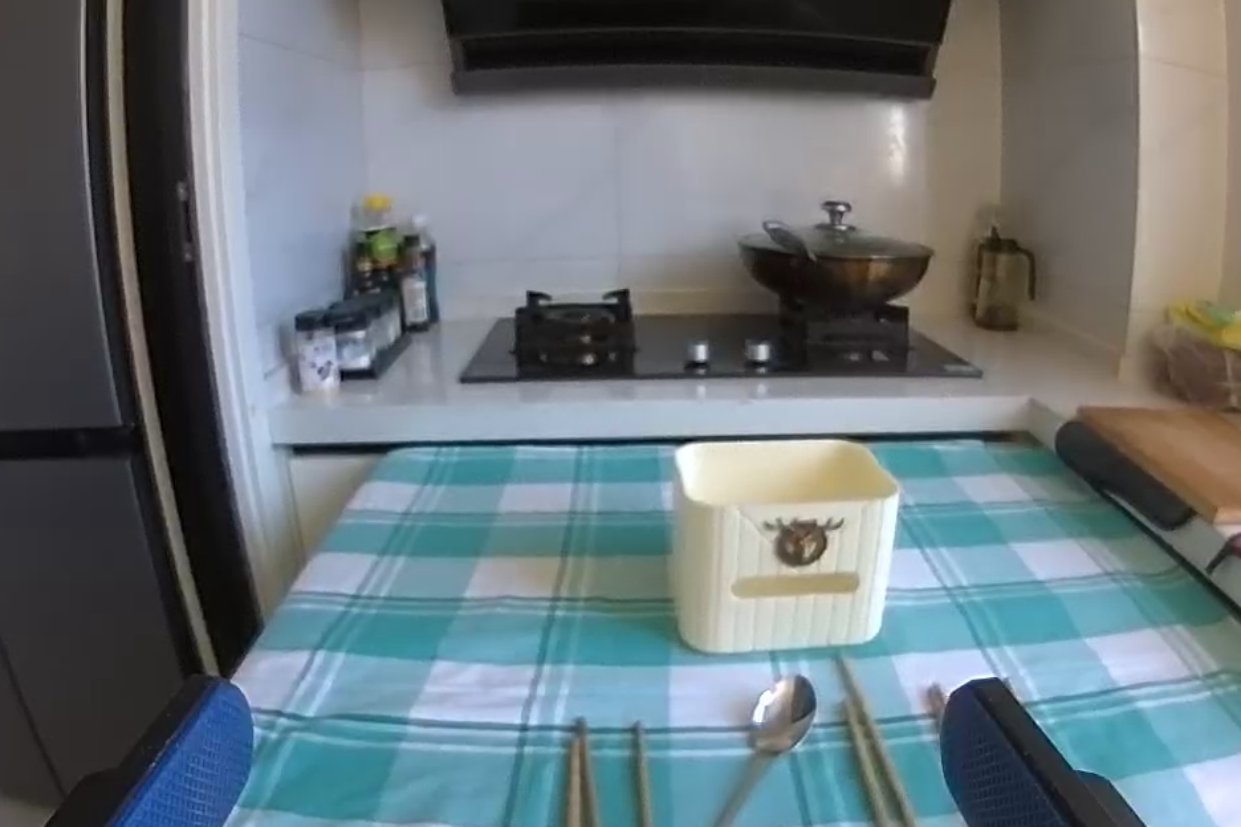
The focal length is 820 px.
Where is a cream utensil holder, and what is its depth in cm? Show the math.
Location: (781, 528)
Edges: (672, 546), (892, 546)
Span in pixels = 892 - 672 = 220 px
Real span: about 16.4 cm
Depth = focal length * real span / span in pixels = 820 * 16.4 / 220 = 61.1 cm
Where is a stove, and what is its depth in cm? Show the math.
Location: (552, 337)
Edges: (486, 337), (919, 333)
Span in pixels = sqrt((919 - 486)^2 + (337 - 333)^2) = 433 px
Real span: about 70.8 cm
Depth = focal length * real span / span in pixels = 820 * 70.8 / 433 = 134.1 cm
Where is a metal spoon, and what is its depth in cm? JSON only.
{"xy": [781, 713], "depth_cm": 50.8}
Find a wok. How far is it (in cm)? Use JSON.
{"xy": [833, 265], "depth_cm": 113.4}
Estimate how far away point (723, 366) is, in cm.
115.6
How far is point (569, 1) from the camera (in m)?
1.219
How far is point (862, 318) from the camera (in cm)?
122.0
